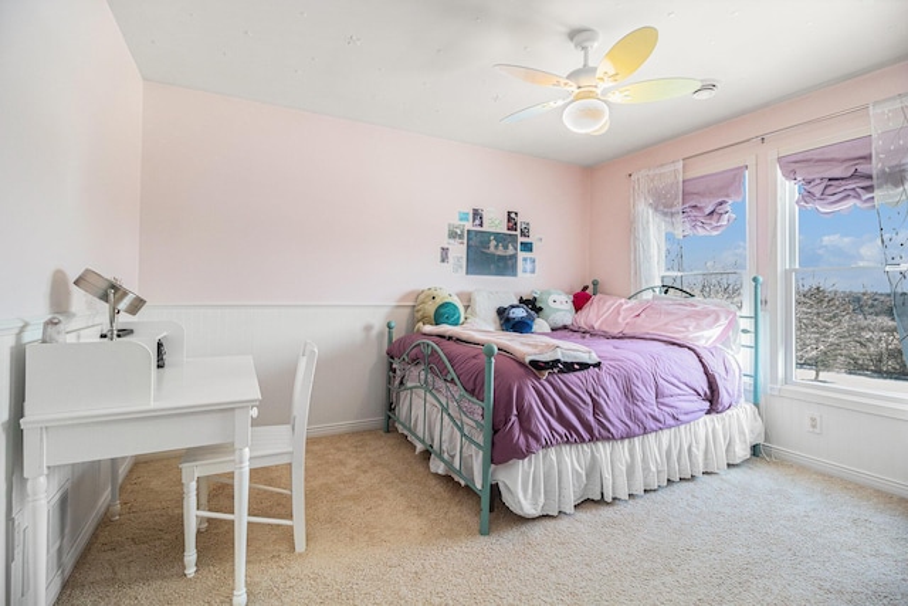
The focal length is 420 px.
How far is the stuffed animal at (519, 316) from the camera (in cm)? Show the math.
Endpoints: (497, 315), (536, 316)
Actual size ~ 32.0 cm
Apparent size = sqrt((536 - 497)**2 + (316 - 315)**2) = 39 px
Distance from the camera = focal length * actual size / apparent size = 420 * 32.0 / 39 = 344.6 cm
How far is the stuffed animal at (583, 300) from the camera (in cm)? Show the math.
Endpoints: (573, 307), (591, 292)
Actual size ~ 22.3 cm
Apparent size = sqrt((591 - 573)**2 + (307 - 292)**2) = 23 px
Distance from the camera = focal length * actual size / apparent size = 420 * 22.3 / 23 = 407.2 cm
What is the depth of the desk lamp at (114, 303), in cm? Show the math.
Endpoints: (83, 270), (136, 315)
Actual size ~ 27.3 cm
Apparent size = sqrt((136 - 83)**2 + (315 - 270)**2) = 70 px
Distance from the camera = focal length * actual size / apparent size = 420 * 27.3 / 70 = 163.8 cm
